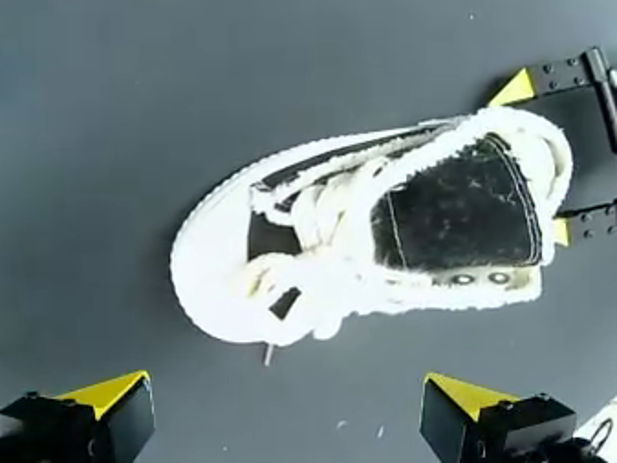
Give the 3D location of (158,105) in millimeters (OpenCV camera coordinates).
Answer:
(-93, -80, 220)

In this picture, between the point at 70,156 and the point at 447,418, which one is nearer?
the point at 447,418

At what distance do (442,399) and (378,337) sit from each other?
16.6 cm

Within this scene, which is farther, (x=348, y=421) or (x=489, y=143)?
(x=348, y=421)

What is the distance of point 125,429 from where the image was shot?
0.273 ft

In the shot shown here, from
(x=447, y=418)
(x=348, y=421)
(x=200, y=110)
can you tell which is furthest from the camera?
(x=348, y=421)

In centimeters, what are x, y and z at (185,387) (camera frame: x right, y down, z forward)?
(-8.1, 10.4, 23.4)

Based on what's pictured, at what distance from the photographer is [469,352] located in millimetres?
266

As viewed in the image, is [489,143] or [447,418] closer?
[447,418]

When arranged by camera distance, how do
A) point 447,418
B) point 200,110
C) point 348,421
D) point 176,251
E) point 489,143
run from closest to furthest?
1. point 447,418
2. point 489,143
3. point 176,251
4. point 200,110
5. point 348,421

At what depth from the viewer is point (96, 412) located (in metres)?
0.074

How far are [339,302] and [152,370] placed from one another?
0.147m

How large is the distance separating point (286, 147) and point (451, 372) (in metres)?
0.201

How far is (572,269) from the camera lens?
0.279 meters

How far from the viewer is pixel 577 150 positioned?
27.2cm

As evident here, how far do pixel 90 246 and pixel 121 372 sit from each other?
8.7 centimetres

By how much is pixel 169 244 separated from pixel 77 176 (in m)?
0.076

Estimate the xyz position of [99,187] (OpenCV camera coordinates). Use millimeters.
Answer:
(-130, -29, 217)

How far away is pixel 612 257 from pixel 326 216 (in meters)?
0.314

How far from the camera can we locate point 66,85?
0.683 feet

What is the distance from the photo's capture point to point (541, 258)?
5.64 inches

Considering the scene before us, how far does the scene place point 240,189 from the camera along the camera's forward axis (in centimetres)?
19.3

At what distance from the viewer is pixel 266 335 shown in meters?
0.195
